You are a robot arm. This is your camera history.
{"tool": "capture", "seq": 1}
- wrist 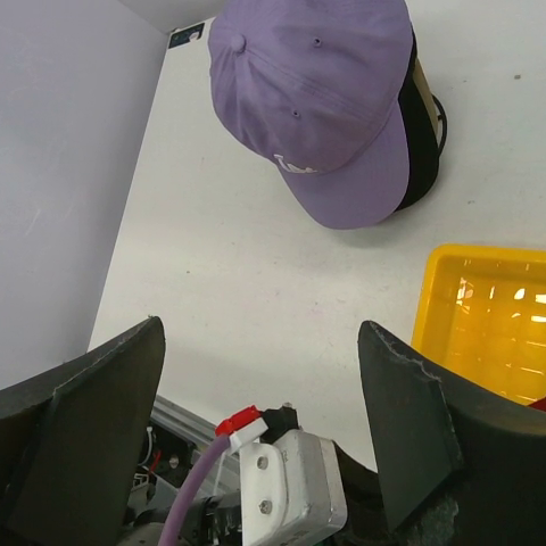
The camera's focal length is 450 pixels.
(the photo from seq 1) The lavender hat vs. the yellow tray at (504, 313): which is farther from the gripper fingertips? yellow tray
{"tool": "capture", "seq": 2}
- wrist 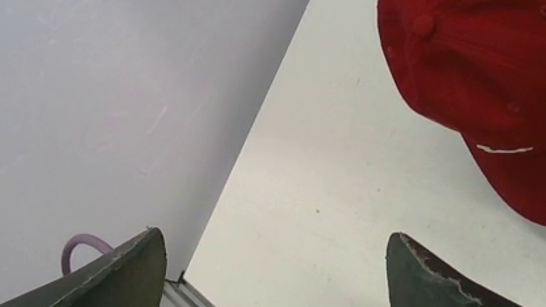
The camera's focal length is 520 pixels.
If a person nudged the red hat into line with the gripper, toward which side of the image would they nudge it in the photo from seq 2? left
